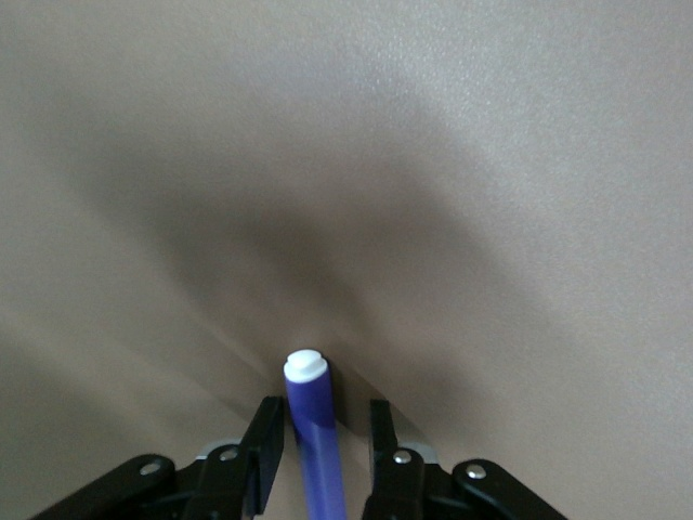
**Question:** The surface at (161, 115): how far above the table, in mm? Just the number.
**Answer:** 0

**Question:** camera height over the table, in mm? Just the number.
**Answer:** 128

